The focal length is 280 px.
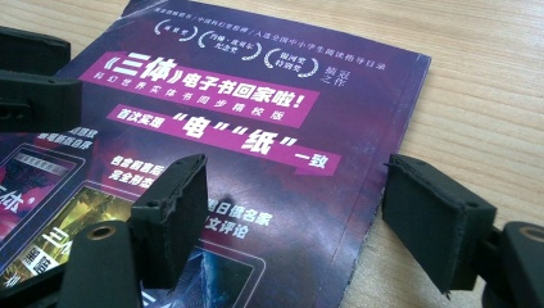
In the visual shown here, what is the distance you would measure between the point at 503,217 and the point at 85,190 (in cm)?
16.2

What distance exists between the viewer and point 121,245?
5.8cm

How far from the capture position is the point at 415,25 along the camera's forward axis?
6.19 inches

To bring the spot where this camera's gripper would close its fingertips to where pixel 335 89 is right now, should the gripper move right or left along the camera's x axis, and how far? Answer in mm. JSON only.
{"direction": "right", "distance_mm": 21}

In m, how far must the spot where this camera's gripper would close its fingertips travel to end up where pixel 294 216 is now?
0.020

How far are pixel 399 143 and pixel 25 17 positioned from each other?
29.3 centimetres

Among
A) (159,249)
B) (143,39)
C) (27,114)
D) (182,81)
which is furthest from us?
(143,39)

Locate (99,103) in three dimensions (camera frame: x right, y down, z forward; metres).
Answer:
(-0.089, -0.026, 0.144)

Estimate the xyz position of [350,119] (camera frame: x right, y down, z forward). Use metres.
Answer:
(0.034, -0.014, 0.119)

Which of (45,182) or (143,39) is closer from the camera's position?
(45,182)

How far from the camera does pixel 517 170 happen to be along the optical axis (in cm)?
10.6

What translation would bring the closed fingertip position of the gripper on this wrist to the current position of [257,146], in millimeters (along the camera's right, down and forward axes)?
(-15, -9, 5)

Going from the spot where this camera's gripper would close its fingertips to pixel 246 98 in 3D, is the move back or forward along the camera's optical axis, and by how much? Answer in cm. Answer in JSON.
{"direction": "forward", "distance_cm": 2.1}

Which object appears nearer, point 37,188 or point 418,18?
point 37,188

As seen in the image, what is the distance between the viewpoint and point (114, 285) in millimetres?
48

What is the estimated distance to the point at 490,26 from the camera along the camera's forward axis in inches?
5.86

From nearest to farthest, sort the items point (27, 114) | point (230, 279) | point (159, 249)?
point (159, 249) < point (230, 279) < point (27, 114)

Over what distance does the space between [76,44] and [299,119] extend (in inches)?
6.88

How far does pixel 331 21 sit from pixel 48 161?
16.8cm

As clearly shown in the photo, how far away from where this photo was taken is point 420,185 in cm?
7.0

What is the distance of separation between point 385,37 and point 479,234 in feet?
0.425

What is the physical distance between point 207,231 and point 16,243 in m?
0.077

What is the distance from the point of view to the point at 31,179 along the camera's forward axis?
0.408 feet

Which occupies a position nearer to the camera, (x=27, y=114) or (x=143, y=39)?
(x=27, y=114)

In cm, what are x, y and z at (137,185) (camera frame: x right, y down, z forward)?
(-5.5, 1.3, 11.5)

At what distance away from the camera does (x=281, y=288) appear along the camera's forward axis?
0.088 metres

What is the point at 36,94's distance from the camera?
0.112m
